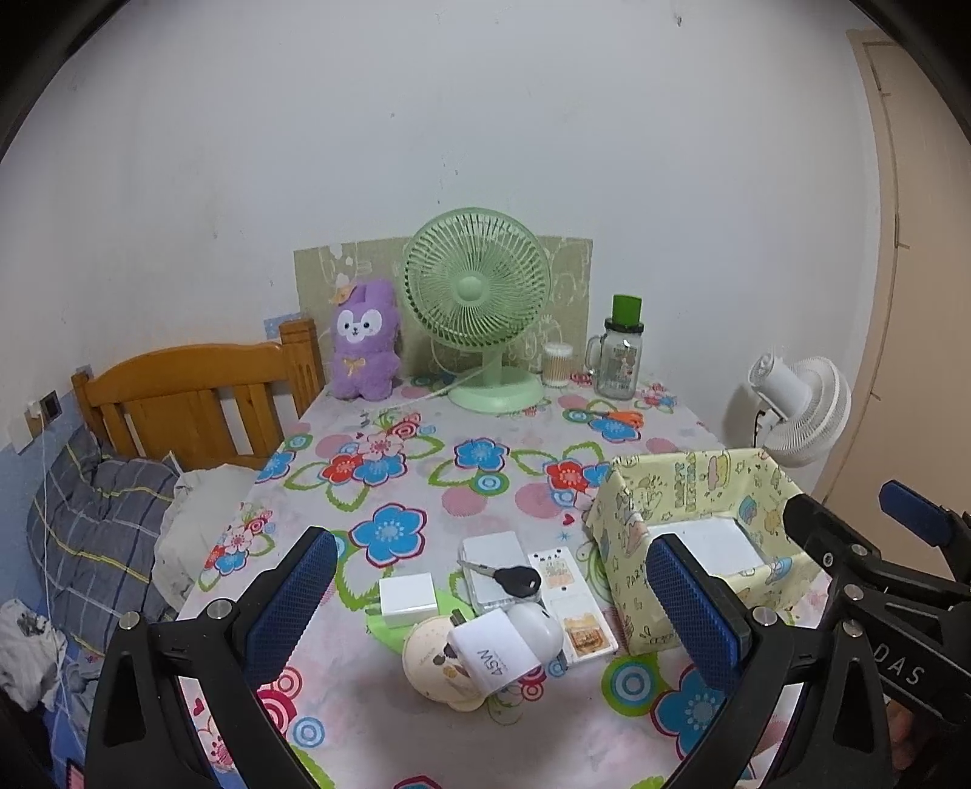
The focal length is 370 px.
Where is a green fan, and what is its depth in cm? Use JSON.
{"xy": [478, 309], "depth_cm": 49.9}
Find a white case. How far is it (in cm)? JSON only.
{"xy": [492, 553], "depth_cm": 32.2}
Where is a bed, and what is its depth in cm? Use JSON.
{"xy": [182, 401], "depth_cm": 69.7}
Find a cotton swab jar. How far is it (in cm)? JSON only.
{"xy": [557, 365], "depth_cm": 69.6}
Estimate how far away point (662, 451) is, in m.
0.51
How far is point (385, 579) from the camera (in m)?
0.29
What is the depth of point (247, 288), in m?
0.64
